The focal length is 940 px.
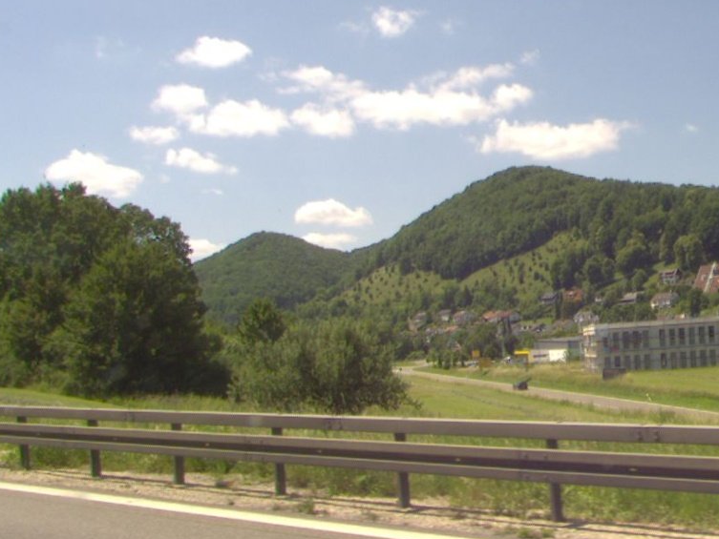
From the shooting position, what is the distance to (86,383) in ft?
208

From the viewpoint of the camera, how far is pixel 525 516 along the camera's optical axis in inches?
361

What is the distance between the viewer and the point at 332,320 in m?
61.2

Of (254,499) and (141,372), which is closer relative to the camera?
(254,499)

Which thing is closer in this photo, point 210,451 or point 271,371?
point 210,451

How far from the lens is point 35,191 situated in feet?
279

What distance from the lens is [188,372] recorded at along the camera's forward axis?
6444 centimetres

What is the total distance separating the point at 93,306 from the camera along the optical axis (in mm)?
63524

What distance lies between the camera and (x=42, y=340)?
68.5 m

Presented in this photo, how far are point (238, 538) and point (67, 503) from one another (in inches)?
139

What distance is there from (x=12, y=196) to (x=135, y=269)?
23.5m

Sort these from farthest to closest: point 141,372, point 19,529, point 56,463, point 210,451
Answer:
point 141,372 > point 56,463 > point 210,451 > point 19,529

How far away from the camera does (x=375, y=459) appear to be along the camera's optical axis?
10.1 m

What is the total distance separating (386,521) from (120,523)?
2652 millimetres

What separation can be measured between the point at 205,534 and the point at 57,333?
6070cm

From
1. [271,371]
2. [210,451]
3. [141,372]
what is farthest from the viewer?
[141,372]

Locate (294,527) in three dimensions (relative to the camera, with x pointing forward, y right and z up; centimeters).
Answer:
(920, -61, -240)

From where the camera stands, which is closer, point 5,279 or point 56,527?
point 56,527

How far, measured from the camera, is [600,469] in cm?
823

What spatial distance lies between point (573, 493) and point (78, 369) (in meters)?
58.6

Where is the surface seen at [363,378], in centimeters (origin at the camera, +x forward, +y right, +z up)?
(5894, 35, -648)

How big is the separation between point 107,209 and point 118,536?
78.2 meters

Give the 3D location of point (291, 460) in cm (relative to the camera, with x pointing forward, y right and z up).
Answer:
(1098, -75, -211)
